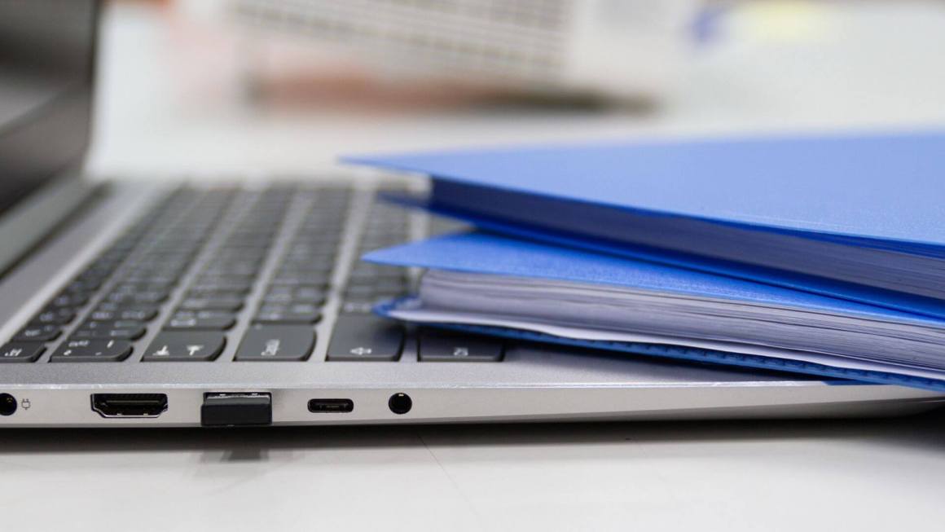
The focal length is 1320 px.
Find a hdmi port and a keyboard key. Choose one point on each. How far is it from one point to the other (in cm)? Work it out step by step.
Hdmi port: at (129, 404), depth: about 25.8 cm
Keyboard key: at (458, 348), depth: about 27.1 cm
Difference across the image: about 6.5 cm
Depth difference = 27.1 - 25.8 = 1.3 cm
Distance = sqrt(difference across the image^2 + depth difference^2) = sqrt(6.5^2 + 1.3^2) = 6.6 cm
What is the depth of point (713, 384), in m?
0.256
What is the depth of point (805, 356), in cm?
25.5
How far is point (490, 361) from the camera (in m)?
0.266
